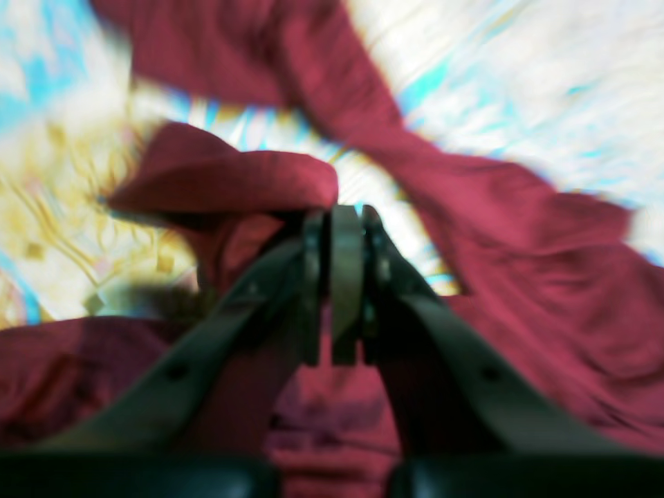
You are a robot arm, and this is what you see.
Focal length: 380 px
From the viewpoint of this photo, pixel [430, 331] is 7.1 centimetres away.
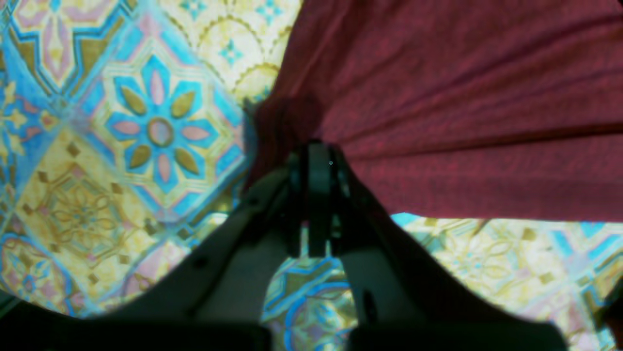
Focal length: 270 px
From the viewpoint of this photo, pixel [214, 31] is 13.2 centimetres away.
